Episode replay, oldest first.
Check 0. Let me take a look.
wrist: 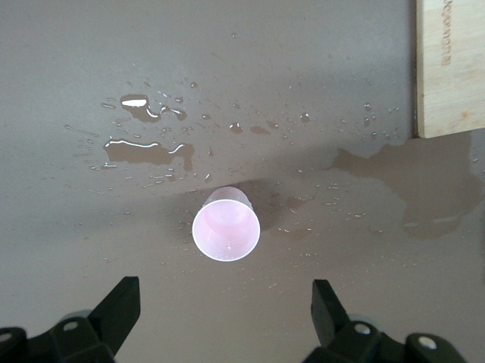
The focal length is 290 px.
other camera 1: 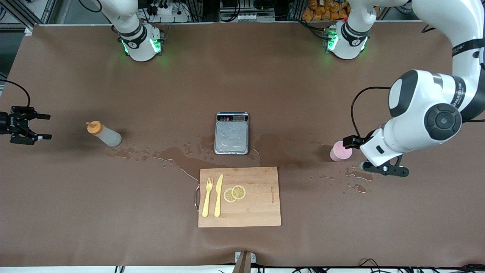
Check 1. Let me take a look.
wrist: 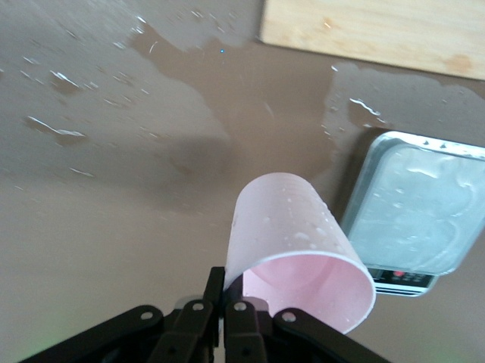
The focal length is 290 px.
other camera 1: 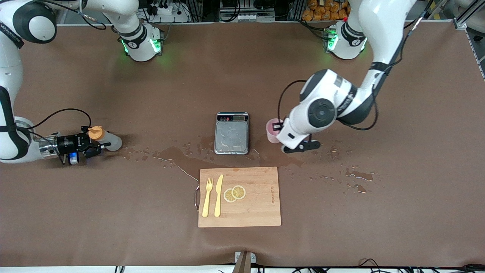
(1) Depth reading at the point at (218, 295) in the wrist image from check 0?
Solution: It's roughly 457 mm from the lens.
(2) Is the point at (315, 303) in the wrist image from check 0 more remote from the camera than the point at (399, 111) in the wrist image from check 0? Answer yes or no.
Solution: no
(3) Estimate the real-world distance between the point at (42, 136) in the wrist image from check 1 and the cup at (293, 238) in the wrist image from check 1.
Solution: ~280 mm
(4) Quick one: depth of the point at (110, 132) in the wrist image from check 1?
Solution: Approximately 288 mm.
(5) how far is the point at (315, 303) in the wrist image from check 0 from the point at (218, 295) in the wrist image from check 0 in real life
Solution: Best guess: 341 mm.
